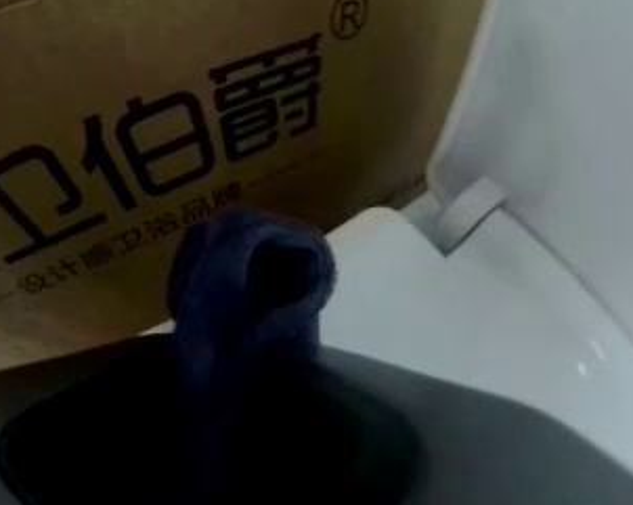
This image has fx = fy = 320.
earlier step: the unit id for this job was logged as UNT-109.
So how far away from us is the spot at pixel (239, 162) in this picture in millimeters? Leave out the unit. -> 225
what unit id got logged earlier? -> the unit id logged earlier was UNT-109.
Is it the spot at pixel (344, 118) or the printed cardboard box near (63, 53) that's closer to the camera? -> printed cardboard box near (63, 53)
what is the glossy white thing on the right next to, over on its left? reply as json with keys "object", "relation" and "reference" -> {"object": "glossy white thing", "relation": "next to", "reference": "cardboard box"}
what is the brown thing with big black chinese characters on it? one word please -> box
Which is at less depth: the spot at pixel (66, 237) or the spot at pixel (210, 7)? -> spot at pixel (210, 7)
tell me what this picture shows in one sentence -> a dark blue, fuzzy cloth-like thing sticks up in front of a brown cardboard box with black chinese lettering, with a glossy white surface on the right and a dark shape at the bottom.
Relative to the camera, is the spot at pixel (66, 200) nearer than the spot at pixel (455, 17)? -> yes
